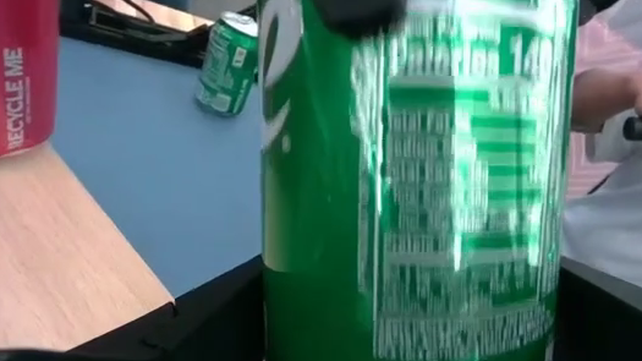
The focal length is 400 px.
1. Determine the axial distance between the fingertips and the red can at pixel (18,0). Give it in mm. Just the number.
109
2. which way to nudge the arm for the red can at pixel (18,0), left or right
left
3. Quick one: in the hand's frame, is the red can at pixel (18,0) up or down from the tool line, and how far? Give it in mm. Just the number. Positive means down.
-82
